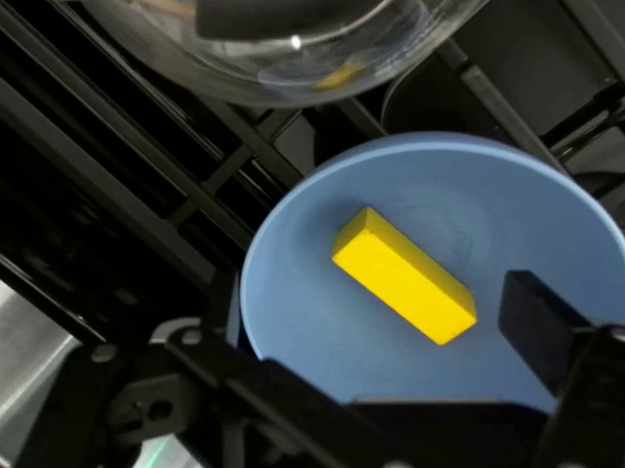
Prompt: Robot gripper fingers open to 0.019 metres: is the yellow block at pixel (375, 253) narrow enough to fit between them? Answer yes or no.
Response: no

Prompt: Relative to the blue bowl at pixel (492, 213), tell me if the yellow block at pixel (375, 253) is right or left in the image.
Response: left

